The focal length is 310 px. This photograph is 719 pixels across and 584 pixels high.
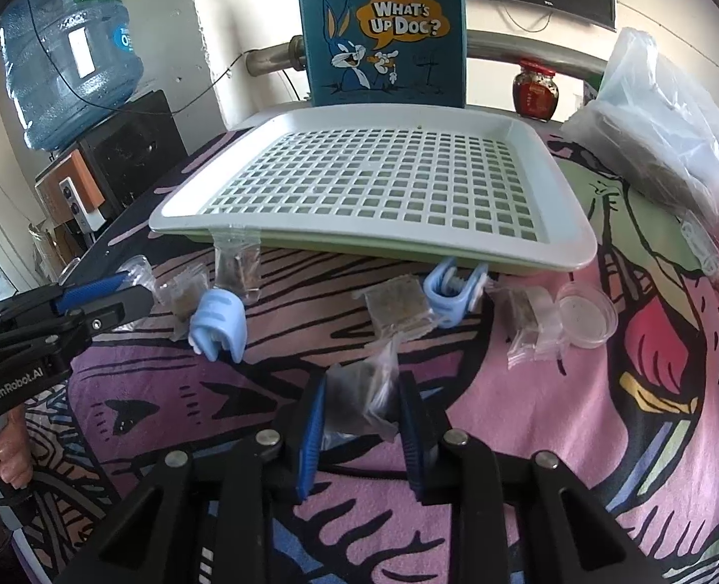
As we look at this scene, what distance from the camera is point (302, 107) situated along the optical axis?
487 millimetres

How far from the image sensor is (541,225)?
0.593 feet

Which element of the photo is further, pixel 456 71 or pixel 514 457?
pixel 456 71

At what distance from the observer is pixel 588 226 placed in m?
0.142

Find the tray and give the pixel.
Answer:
[175,212]

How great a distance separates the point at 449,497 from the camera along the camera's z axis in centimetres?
6.3

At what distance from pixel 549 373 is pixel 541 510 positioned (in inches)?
3.69

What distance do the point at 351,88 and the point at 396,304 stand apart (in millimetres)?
443

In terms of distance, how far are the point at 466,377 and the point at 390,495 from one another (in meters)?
0.063

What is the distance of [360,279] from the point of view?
0.588 ft

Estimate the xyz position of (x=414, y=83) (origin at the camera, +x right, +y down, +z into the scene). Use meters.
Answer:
(0.085, -0.326, 0.392)

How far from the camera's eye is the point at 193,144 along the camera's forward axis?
1.655ft

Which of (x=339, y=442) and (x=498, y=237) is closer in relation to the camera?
(x=339, y=442)

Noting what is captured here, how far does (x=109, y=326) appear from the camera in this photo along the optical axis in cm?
11.9

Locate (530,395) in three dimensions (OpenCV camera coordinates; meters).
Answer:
(0.079, 0.047, 0.119)

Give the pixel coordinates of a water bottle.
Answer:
[66, 52]

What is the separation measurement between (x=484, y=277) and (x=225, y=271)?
0.142 m

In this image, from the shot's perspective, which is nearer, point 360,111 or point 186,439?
point 186,439

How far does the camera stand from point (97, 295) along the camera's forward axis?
141 mm
